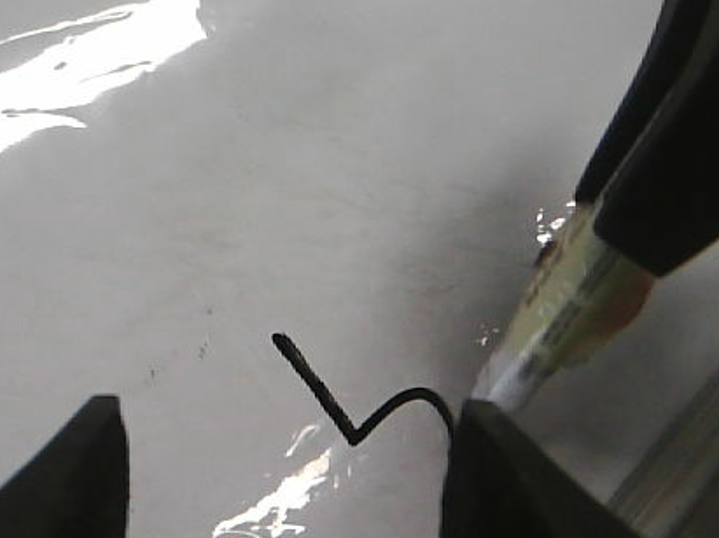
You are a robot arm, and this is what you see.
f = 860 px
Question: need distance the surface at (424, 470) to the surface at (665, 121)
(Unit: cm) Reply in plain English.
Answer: approx 11.5 centimeters

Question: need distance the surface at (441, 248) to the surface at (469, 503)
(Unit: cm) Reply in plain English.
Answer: approx 17.9 centimeters

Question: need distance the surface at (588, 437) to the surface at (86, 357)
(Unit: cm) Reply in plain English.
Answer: approx 15.3 centimeters

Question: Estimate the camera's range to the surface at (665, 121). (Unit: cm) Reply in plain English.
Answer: It's about 20.7 centimeters away.

